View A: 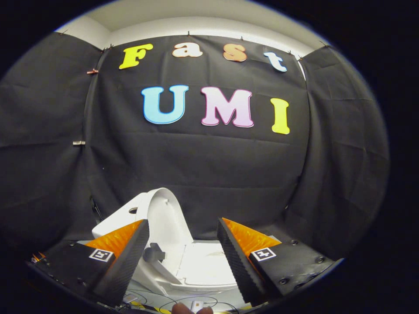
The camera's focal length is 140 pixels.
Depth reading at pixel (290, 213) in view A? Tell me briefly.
About 101.9cm.

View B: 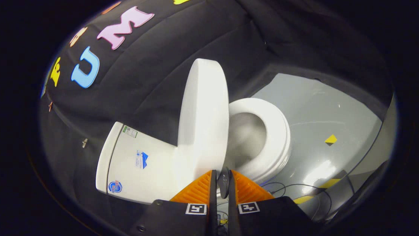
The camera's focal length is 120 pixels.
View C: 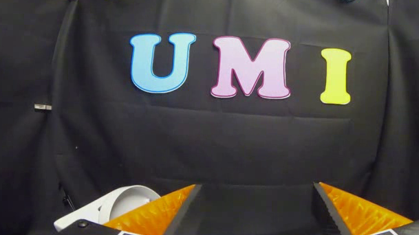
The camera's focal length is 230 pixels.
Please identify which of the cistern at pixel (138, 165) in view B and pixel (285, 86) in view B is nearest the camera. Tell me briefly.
The closer one is the cistern at pixel (138, 165) in view B.

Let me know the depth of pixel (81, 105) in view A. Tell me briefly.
Its depth is about 72.8cm.

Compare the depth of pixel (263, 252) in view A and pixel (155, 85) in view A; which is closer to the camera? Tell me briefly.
Pixel (263, 252) in view A is closest.

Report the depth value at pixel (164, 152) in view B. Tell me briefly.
Maybe 46.5cm.

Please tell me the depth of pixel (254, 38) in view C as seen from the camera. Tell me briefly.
94.7cm from the camera.

